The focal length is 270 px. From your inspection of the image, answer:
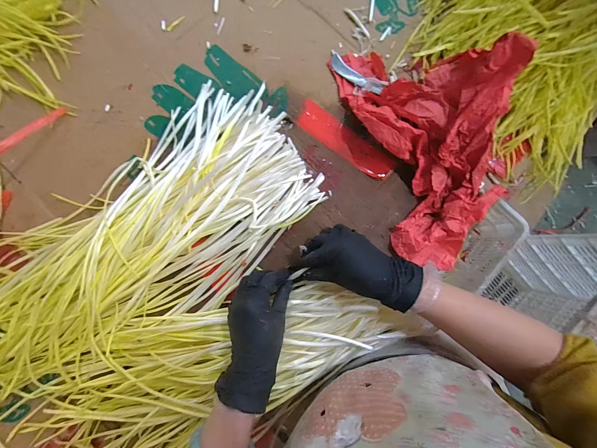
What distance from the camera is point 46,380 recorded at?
36.8 centimetres

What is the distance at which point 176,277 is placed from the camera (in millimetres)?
377

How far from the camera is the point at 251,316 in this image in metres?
0.299

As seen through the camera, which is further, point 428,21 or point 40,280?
point 428,21

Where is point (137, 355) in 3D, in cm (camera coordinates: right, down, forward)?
(-21.4, 17.5, 35.4)

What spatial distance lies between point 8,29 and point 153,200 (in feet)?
1.016

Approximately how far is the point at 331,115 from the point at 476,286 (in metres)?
0.917

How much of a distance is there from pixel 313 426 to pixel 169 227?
289 mm

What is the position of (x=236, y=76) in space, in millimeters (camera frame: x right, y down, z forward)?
(-95, -226, 407)

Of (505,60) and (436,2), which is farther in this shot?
(436,2)

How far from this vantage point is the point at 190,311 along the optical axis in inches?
14.97

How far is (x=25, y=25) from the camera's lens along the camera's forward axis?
0.367 metres

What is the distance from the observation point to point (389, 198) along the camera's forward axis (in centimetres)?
40.3

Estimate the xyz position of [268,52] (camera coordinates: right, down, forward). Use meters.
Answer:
(-0.046, -0.267, 0.415)

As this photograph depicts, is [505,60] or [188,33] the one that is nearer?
[505,60]

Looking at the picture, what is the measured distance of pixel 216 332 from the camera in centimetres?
35.9

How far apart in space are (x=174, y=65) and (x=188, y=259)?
0.952 ft

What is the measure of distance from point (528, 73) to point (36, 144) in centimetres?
71.4

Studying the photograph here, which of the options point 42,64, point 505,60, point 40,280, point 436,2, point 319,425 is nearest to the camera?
point 319,425

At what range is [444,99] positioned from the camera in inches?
13.86

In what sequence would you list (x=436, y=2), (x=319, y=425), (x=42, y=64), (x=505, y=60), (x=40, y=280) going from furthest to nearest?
(x=436, y=2) > (x=42, y=64) > (x=40, y=280) > (x=505, y=60) > (x=319, y=425)

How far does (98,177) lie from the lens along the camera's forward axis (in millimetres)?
389

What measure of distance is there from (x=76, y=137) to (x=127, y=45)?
0.156 m
